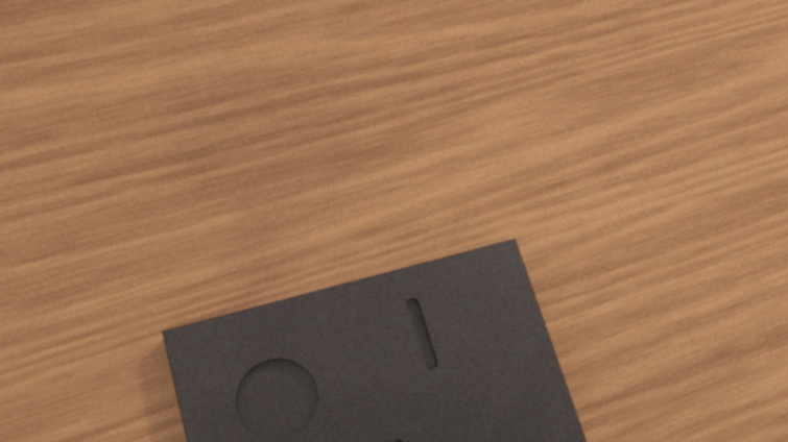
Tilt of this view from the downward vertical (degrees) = 20
